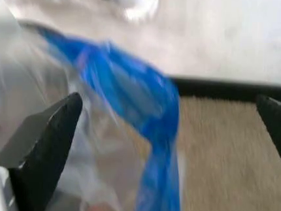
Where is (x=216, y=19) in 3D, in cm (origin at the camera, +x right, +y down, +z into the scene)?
(16.5, -13.9, 45.1)

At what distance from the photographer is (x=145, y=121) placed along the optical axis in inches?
7.03

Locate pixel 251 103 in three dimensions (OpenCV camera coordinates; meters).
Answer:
(0.296, -0.004, 0.559)

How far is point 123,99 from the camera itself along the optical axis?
7.04 inches

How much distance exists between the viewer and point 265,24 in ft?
1.462

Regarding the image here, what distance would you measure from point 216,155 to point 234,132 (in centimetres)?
7.6

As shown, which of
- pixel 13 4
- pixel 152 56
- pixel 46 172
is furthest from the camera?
pixel 152 56

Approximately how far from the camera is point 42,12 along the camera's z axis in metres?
0.455

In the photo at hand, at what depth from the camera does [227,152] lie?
48.0cm

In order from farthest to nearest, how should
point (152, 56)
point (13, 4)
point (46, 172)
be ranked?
point (152, 56)
point (13, 4)
point (46, 172)

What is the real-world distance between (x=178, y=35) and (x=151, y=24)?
0.066 meters

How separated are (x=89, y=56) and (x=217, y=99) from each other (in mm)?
461

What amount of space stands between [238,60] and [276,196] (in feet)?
0.772

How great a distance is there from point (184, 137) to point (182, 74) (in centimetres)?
12.0

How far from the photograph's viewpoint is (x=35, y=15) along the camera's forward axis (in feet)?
1.530

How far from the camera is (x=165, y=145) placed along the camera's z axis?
0.176m

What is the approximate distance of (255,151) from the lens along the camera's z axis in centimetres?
48.2

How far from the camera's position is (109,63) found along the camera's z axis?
6.85 inches

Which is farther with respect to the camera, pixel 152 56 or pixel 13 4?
pixel 152 56

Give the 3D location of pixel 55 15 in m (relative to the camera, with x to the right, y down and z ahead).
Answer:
(-0.188, -0.149, 0.470)

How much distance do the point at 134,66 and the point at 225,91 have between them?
440 millimetres

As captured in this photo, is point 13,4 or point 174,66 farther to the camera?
point 174,66

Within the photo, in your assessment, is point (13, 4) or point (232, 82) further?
point (232, 82)
